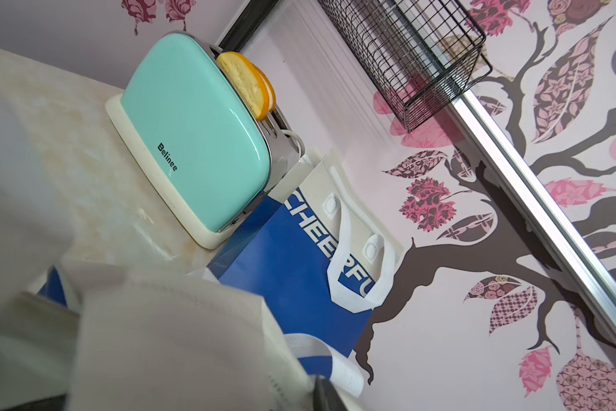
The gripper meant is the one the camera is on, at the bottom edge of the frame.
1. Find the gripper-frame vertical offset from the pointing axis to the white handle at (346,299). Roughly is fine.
5in down
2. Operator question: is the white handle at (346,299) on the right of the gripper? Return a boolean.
true
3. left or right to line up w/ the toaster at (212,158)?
left
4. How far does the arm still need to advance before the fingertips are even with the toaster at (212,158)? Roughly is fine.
approx. 13in
